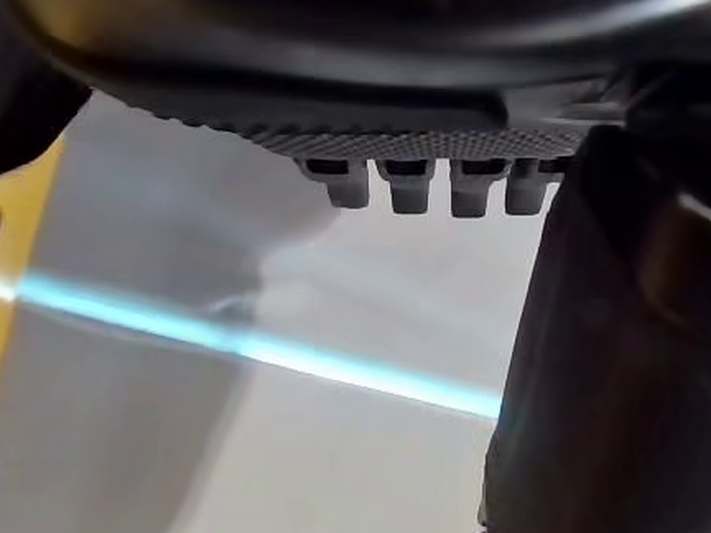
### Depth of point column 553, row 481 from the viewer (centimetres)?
5.8 cm

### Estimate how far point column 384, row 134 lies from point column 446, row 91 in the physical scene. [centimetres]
1.8 cm

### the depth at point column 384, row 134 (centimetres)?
6.8 cm

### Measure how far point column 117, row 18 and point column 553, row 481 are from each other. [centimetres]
7.0 cm

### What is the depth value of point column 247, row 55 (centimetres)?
5.1 cm

